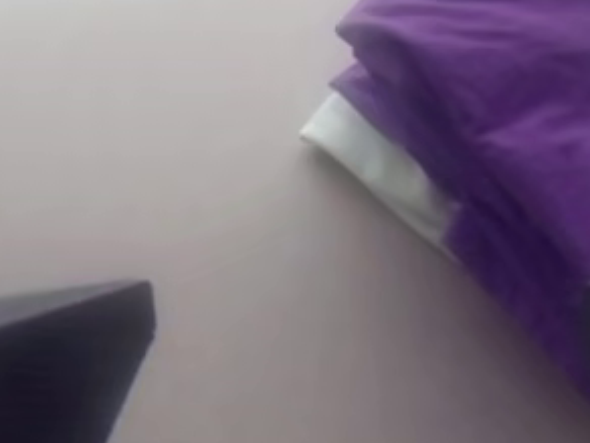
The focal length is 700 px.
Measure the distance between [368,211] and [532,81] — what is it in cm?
13.7

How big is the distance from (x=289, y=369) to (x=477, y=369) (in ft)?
0.30

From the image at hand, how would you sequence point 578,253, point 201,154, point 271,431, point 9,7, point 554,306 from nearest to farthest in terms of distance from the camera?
point 578,253
point 554,306
point 271,431
point 201,154
point 9,7

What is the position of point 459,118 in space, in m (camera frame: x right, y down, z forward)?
(0.064, -0.040, 0.264)

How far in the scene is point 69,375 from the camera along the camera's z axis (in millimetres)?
85

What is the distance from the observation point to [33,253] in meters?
0.41

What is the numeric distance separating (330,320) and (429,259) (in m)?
0.06

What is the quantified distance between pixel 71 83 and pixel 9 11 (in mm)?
121

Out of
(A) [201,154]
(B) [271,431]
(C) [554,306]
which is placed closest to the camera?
(C) [554,306]

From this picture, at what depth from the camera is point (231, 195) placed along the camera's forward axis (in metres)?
0.40

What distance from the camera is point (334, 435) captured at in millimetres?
327

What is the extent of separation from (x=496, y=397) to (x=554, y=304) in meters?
0.07

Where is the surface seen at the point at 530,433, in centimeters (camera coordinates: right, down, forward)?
(10.8, 10.4, 30.7)

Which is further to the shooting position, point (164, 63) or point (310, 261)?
point (164, 63)

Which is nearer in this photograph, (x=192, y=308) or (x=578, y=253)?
(x=578, y=253)

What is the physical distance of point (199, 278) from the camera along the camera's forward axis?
1.246 feet

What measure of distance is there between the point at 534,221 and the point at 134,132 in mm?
271

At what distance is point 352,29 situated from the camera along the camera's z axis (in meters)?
0.30

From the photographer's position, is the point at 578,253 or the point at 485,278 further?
the point at 485,278

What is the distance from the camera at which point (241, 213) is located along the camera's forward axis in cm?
39.3

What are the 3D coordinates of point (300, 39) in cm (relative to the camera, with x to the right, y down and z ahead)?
(0.2, -11.8, 44.2)

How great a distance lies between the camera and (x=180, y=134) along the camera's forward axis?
0.43 meters

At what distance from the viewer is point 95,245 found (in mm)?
402
